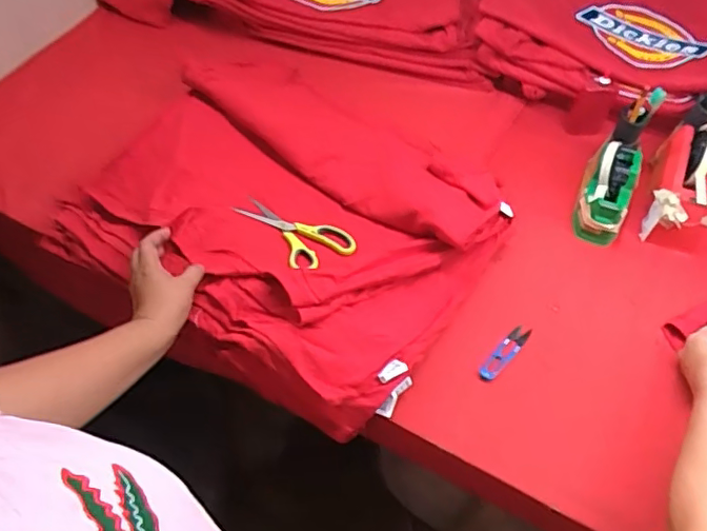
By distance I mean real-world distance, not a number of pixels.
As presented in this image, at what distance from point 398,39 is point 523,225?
43.6cm

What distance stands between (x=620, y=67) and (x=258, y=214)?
68.3cm

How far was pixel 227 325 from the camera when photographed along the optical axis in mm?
734

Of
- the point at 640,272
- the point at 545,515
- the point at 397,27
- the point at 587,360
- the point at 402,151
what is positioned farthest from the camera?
the point at 397,27

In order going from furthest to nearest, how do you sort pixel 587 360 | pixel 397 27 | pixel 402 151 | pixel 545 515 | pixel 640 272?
pixel 397 27, pixel 402 151, pixel 640 272, pixel 587 360, pixel 545 515

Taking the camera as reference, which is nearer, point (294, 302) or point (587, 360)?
point (294, 302)

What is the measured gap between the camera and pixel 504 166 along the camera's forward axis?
0.94m

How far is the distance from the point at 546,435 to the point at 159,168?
0.66 meters

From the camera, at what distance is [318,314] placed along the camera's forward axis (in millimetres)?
719

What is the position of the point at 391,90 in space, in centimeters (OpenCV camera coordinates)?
(7.0, -32.1, 107.3)

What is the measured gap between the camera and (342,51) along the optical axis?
1111mm

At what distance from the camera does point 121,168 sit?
0.87m

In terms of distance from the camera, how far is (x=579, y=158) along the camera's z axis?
0.99m

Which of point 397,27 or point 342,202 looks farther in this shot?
point 397,27

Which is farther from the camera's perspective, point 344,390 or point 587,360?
point 587,360

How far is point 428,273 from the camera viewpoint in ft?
2.57

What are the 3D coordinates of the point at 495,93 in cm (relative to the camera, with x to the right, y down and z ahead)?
(26.1, -31.7, 107.8)

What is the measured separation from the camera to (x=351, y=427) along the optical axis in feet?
2.27

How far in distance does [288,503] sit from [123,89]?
1.07 m

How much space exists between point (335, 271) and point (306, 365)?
0.444 ft

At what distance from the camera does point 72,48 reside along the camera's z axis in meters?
1.06

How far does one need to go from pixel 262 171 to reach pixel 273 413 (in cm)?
87.4

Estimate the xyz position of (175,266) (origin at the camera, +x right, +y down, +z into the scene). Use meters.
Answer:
(-0.238, 0.001, 0.780)
